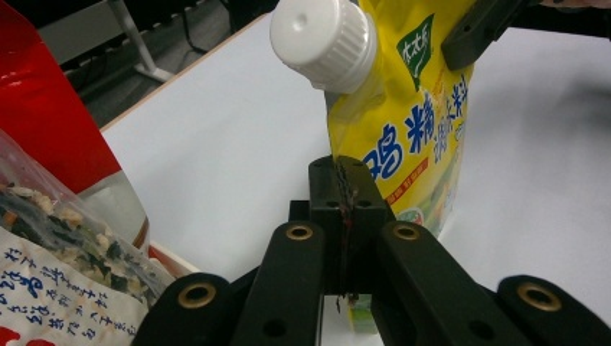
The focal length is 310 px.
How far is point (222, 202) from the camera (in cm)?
28.4
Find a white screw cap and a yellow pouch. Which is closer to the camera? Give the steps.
White screw cap: at (324, 43), depth ≈ 8.4 cm
Yellow pouch: at (411, 137), depth ≈ 13.3 cm
Depths: 8.4 < 13.3
Answer: white screw cap
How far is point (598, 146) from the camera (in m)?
0.282
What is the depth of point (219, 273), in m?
0.238
